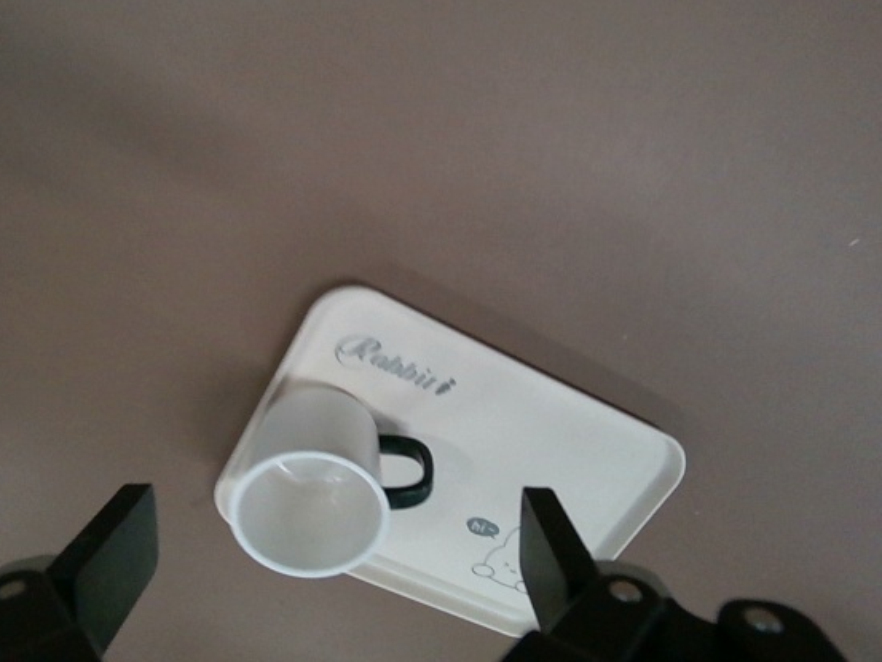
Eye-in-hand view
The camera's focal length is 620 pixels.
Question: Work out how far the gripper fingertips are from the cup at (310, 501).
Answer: 0.281 m

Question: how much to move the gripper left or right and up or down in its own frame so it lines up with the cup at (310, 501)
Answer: 0.036 m to the left; 0.111 m down

